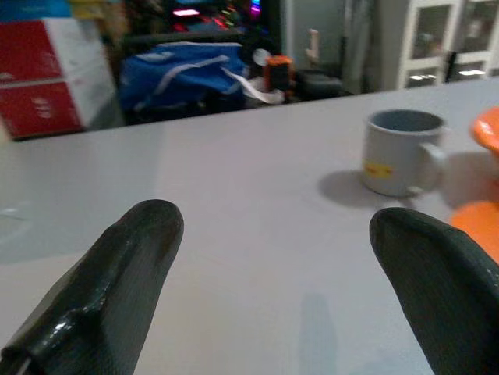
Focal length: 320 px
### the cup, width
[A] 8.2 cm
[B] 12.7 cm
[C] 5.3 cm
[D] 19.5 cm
A

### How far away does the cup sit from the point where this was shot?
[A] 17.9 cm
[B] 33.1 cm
B

